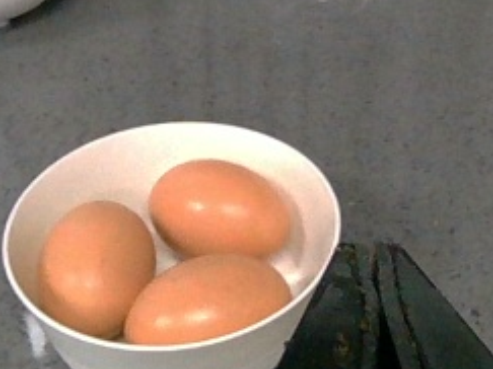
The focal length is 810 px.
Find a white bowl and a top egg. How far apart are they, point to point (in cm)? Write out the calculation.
White bowl: pixel (122, 165), depth ≈ 32.8 cm
Top egg: pixel (212, 205), depth ≈ 30.6 cm
Gap in the image plane ≈ 4.0 cm
Depth gap = 32.8 - 30.6 = 2.2 cm
Distance = √(gap in the image plane² + depth gap²) = √(4.0² + 2.2²) = 4.6 cm
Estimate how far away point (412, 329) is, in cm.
8.1
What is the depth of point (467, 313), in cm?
31.1
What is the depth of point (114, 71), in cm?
46.8
